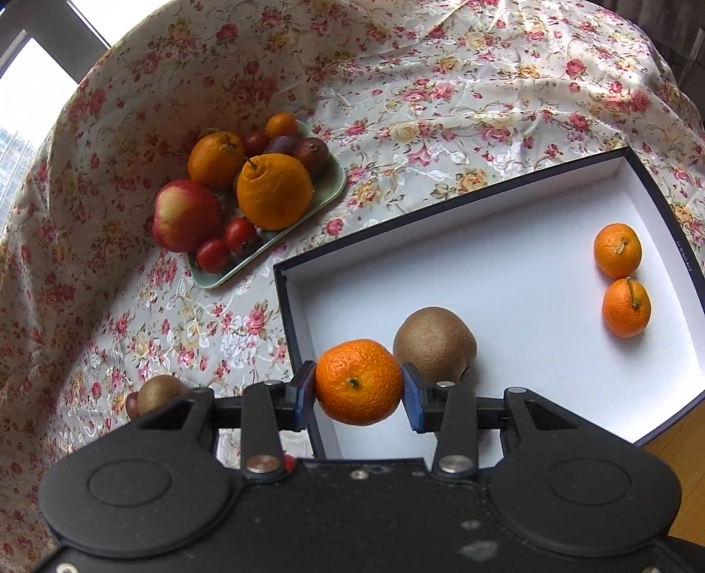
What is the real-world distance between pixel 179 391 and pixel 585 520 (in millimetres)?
300

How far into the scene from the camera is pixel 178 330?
0.298 m

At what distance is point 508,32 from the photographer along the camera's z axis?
28.4 cm

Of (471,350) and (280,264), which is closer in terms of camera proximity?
(471,350)

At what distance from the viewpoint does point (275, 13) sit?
0.854ft

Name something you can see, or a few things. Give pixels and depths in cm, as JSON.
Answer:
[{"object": "mandarin", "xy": [358, 381], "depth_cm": 11.4}, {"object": "green tray", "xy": [328, 194], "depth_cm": 29.2}, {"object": "box", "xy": [282, 282], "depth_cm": 24.1}, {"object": "kiwi", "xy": [434, 345], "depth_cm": 18.8}, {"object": "apple", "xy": [186, 215], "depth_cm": 26.2}]

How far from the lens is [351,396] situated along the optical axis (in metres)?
0.112

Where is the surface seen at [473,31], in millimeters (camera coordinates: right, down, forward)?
(145, -336, 311)

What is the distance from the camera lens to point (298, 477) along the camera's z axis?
5.3cm

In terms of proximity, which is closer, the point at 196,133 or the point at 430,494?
the point at 430,494

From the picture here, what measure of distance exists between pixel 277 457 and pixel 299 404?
0.038 meters

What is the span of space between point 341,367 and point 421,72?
13.96 inches

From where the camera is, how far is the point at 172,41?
226 millimetres

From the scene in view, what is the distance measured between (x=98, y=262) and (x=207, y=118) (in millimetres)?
224

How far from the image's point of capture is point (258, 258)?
0.969ft

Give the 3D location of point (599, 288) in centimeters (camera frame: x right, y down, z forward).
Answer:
(18.3, -0.1, 20.6)

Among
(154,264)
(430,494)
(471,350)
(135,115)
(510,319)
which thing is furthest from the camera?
(154,264)

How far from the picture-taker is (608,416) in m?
0.178
